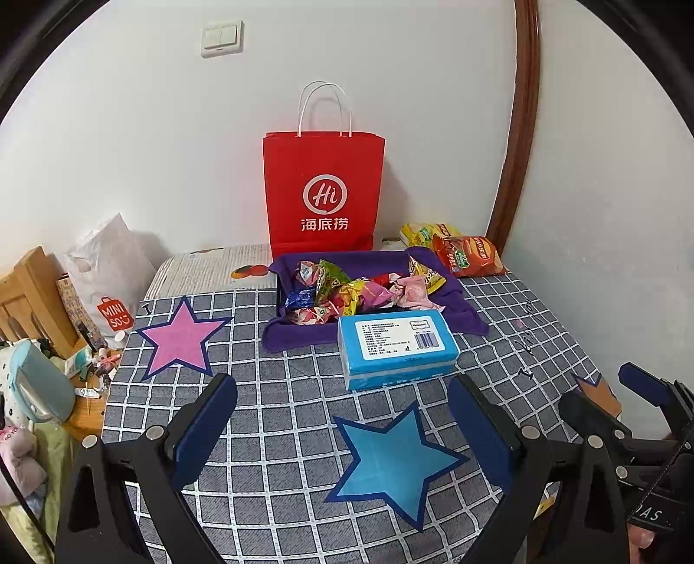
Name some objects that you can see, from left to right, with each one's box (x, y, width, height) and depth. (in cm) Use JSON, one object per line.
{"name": "pink star", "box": [137, 296, 94, 84], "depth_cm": 38.3}
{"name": "purple cloth", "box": [262, 247, 227, 105], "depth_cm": 38.0}
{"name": "red paper bag", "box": [263, 82, 122, 176], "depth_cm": 47.2}
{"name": "colorful snack packet", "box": [285, 287, 30, 22], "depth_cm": 43.2}
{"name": "colorful snack packet", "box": [288, 302, 50, 23], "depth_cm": 42.4}
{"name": "colorful snack packet", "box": [297, 261, 22, 26], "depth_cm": 46.4}
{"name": "colorful snack packet", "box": [315, 259, 35, 46], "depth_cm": 41.8}
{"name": "blue star", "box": [326, 401, 143, 130], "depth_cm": 26.3}
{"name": "colorful snack packet", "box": [337, 279, 29, 37], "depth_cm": 41.2}
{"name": "blue tissue pack", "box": [338, 310, 121, 80], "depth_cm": 32.9}
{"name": "colorful snack packet", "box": [360, 280, 36, 30], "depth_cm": 40.9}
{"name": "colorful snack packet", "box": [396, 275, 49, 36], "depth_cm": 45.5}
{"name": "yellow snack bag", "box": [400, 223, 62, 26], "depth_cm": 63.1}
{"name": "colorful snack packet", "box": [409, 256, 37, 38], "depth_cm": 49.7}
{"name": "red snack bag", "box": [432, 234, 75, 43], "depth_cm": 55.4}

